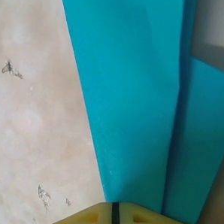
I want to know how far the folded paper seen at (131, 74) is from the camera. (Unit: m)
0.078

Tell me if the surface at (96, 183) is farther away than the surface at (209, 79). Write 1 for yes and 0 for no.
1

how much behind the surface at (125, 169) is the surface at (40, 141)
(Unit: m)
0.034

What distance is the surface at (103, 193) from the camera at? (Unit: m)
0.102

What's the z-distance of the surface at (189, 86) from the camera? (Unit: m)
0.070

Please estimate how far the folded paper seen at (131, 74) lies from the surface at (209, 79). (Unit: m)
0.021

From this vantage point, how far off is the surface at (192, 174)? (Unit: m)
0.074

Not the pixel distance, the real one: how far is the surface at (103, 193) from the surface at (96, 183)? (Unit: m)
0.004

